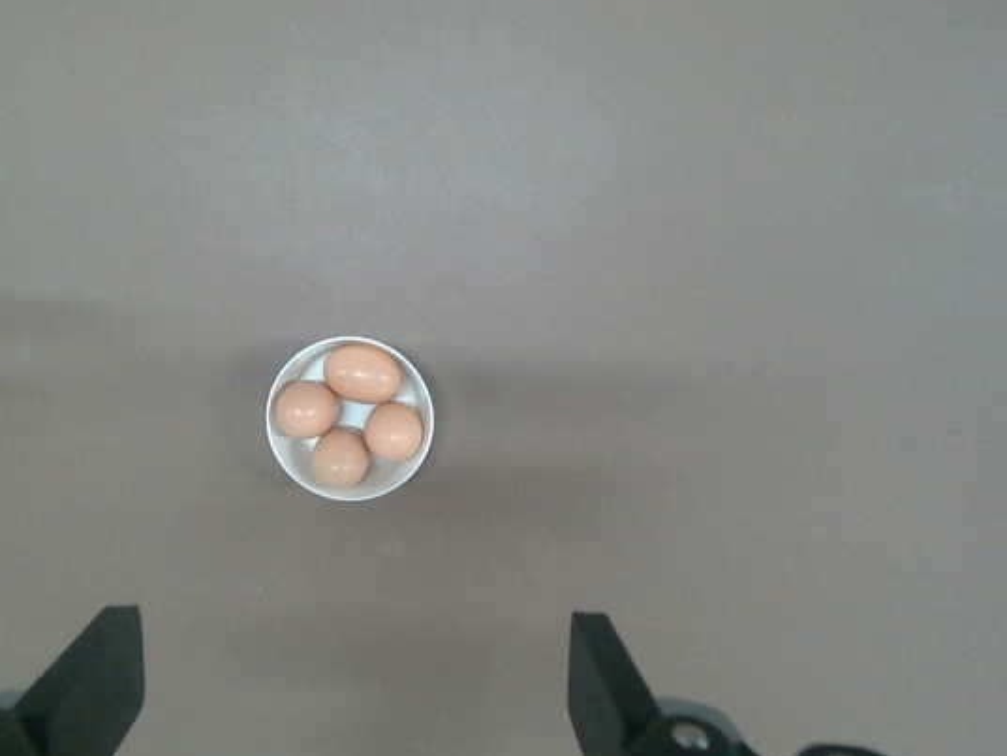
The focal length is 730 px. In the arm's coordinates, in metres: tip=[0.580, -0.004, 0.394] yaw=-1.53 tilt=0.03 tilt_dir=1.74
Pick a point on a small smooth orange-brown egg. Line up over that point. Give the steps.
Small smooth orange-brown egg: pixel (395, 425)
Going straight down, the gripper lands at: (404, 383)
Gap right in the image ≈ -0.006 m
Gap up in the image ≈ -0.026 m
Image right, in the arm's axes = (cos(yaw), sin(yaw)) = (cos(-1.53), sin(-1.53)) = (0.041, -0.999)
Image up, in the arm's axes = (-sin(yaw), cos(yaw)) = (0.999, 0.041)
Move = gap right × image right + gap up × image up = -0.006 × (0.041, -0.999) + (-0.026) × (0.999, 0.041) = (-0.026, 0.005) m
Target = tip + move = (0.580, -0.004) + (-0.026, 0.005) = (0.554, 0.001) m
Length of the move = √((-0.026)² + 0.005²) = 0.026 m
Lined up already (within 0.02 m)? 0.026 ≥ 0.02, so no
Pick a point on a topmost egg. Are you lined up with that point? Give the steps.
Topmost egg: pixel (361, 371)
Going straight down, the gripper lands at: (404, 383)
Gap right in the image ≈ -0.028 m
Gap up in the image ≈ 0.013 m
Image right, in the arm's axes = (cos(yaw), sin(yaw)) = (cos(-1.53), sin(-1.53)) = (0.041, -0.999)
Image up, in the arm's axes = (-sin(yaw), cos(yaw)) = (0.999, 0.041)
Move = gap right × image right + gap up × image up = -0.028 × (0.041, -0.999) + 0.013 × (0.999, 0.041) = (0.012, 0.029) m
Target = tip + move = (0.580, -0.004) + (0.012, 0.029) = (0.592, 0.025) m
Length of the move = √(0.012² + 0.029²) = 0.031 m
Lined up (within 0.02 m)? 0.031 ≥ 0.02, so no
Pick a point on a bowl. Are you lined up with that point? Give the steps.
Bowl: pixel (387, 474)
Going straight down, the gripper lands at: (404, 383)
Gap right in the image ≈ -0.013 m
Gap up in the image ≈ -0.065 m
Image right, in the arm's axes = (cos(yaw), sin(yaw)) = (cos(-1.53), sin(-1.53)) = (0.041, -0.999)
Image up, in the arm's axes = (-sin(yaw), cos(yaw)) = (0.999, 0.041)
Move = gap right × image right + gap up × image up = -0.013 × (0.041, -0.999) + (-0.065) × (0.999, 0.041) = (-0.065, 0.010) m
Target = tip + move = (0.580, -0.004) + (-0.065, 0.010) = (0.515, 0.006) m
Length of the move = √((-0.065)² + 0.010²) = 0.066 m
Lined up (within 0.02 m)? 0.066 ≥ 0.02, so no
